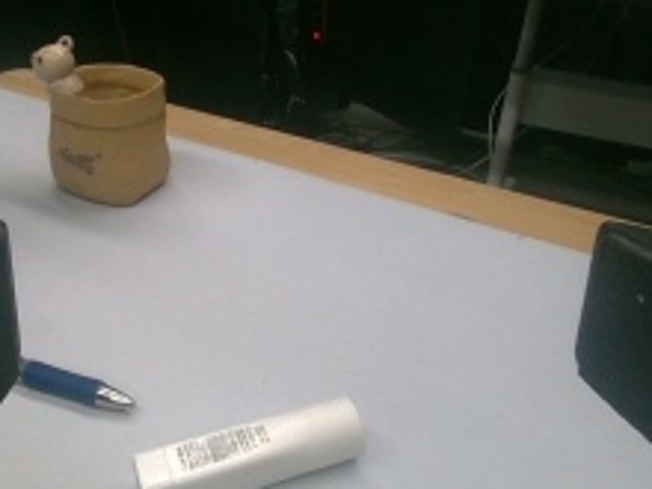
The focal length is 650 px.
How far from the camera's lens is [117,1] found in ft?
4.794

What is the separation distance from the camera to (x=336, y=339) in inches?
13.20

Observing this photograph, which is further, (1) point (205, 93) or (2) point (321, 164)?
(1) point (205, 93)

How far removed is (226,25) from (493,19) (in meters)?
0.722

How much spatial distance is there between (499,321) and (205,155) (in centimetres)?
25.8

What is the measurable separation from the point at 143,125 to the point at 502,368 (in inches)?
10.13

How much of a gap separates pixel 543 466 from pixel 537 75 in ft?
5.125

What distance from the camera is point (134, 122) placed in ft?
1.319

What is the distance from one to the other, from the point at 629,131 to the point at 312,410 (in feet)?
5.326

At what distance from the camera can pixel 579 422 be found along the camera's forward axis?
0.305 m

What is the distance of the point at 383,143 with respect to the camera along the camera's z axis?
213.6cm

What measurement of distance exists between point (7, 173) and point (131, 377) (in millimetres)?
245

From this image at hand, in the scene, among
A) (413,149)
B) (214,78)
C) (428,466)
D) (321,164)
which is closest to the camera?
(428,466)

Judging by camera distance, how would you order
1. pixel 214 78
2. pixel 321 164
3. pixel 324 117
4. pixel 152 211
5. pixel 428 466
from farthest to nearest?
pixel 324 117, pixel 214 78, pixel 321 164, pixel 152 211, pixel 428 466

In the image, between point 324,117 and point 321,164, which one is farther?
point 324,117

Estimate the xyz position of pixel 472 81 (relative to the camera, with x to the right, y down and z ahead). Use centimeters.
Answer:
(40.5, -46.1, 186.9)

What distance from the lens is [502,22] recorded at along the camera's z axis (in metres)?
1.794

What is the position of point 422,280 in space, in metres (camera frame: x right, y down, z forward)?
(0.054, 0.020, 0.385)

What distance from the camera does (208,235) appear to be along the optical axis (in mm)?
407

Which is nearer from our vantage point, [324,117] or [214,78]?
[214,78]

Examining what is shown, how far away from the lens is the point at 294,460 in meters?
0.252

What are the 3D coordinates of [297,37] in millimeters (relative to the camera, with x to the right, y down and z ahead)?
(-95, -685, 2100)

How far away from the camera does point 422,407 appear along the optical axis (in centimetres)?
30.3
